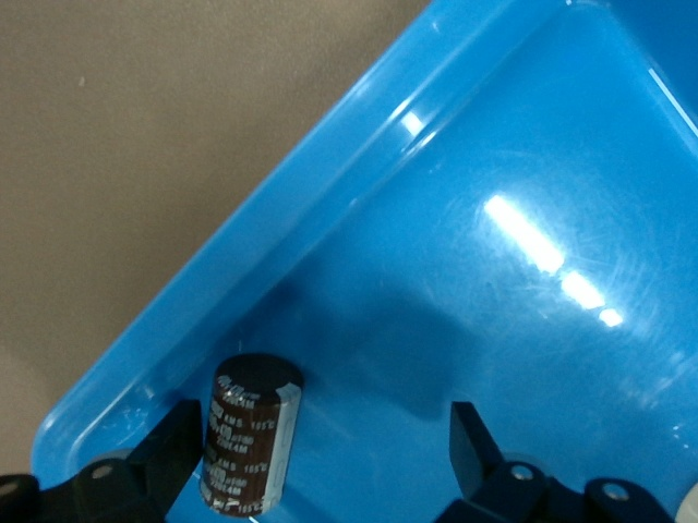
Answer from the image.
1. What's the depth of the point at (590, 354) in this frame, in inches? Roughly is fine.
Around 6 inches
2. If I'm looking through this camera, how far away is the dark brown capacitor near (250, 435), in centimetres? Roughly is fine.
Around 13 centimetres
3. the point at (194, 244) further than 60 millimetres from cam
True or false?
True
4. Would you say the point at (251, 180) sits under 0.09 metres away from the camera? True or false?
False
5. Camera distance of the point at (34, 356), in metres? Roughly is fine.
Around 0.16 metres
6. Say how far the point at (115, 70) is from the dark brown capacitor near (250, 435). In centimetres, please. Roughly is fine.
Around 12 centimetres
